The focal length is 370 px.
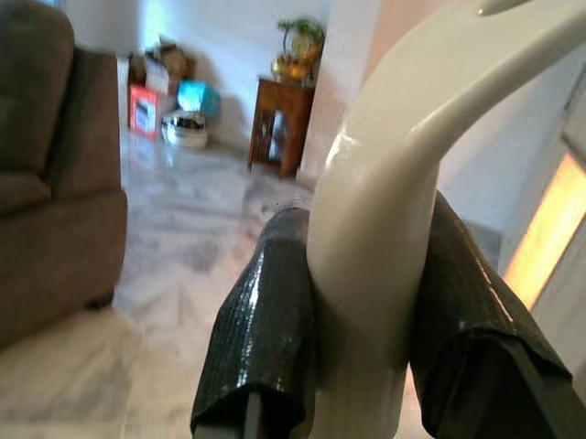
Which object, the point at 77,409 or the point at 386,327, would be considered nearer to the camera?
the point at 386,327

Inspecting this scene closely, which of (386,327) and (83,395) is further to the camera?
(83,395)

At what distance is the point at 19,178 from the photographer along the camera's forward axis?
2.729 feet

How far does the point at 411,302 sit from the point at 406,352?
0.042 ft

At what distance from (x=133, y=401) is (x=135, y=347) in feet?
0.596

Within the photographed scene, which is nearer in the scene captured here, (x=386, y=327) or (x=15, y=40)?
(x=386, y=327)

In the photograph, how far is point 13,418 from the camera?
854mm

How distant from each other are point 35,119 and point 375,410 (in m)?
0.999

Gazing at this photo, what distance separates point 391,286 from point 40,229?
3.305ft

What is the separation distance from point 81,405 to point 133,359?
6.66 inches

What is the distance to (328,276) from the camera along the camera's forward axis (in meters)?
0.063

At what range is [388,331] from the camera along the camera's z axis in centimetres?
6.7

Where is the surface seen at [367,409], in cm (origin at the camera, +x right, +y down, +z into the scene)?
(1.5, 4.1, 7.9)

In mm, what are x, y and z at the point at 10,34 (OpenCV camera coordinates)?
(-618, -391, 799)

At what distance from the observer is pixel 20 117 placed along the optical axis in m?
0.815

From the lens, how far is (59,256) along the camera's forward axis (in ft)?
3.020

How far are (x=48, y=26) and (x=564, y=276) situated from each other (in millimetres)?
1377

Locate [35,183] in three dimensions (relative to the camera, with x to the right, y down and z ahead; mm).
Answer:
(-603, -73, 850)

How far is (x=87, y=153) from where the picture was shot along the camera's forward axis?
91.4cm

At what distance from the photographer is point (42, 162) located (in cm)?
87.1

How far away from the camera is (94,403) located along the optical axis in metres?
0.916
